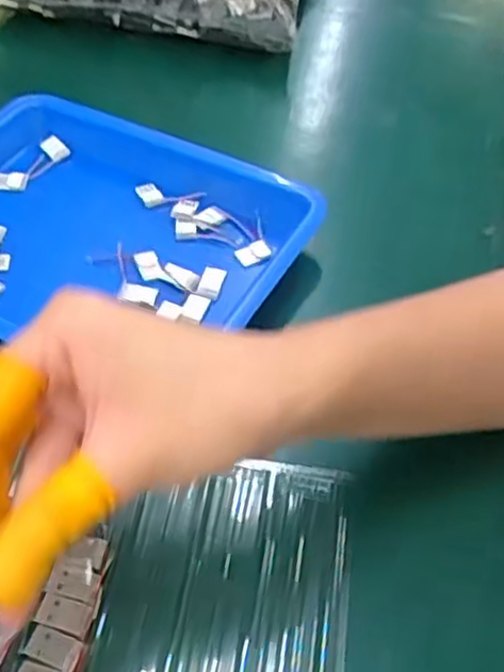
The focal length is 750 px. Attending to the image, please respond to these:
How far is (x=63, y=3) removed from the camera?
535 millimetres

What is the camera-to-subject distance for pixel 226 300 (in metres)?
0.391

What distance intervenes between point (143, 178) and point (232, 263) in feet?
0.284

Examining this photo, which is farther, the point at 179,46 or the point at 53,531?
the point at 179,46

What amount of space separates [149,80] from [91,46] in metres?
0.051

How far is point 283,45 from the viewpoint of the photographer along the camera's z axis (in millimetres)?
528

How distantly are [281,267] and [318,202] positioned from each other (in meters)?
0.039

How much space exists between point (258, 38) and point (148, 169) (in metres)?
0.153

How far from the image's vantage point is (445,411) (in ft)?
0.977

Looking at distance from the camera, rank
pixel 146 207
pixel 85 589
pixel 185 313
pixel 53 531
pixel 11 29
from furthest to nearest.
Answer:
pixel 11 29
pixel 146 207
pixel 185 313
pixel 85 589
pixel 53 531

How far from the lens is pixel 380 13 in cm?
60.8

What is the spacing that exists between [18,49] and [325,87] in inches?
9.41

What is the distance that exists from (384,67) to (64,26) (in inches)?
9.31

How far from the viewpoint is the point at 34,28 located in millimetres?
563

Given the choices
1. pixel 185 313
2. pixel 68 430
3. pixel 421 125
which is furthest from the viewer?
pixel 421 125

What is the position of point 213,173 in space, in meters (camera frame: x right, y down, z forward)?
(-0.023, -0.093, 0.432)

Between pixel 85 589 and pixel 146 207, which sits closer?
pixel 85 589

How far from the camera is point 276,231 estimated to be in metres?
0.431

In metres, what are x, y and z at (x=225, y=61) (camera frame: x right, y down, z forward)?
(-0.020, -0.198, 0.548)

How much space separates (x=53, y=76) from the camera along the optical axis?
1.910 feet

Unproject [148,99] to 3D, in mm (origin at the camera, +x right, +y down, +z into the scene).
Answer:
(-80, -181, 578)

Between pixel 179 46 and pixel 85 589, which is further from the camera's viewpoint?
pixel 179 46

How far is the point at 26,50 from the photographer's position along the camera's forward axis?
0.574 m
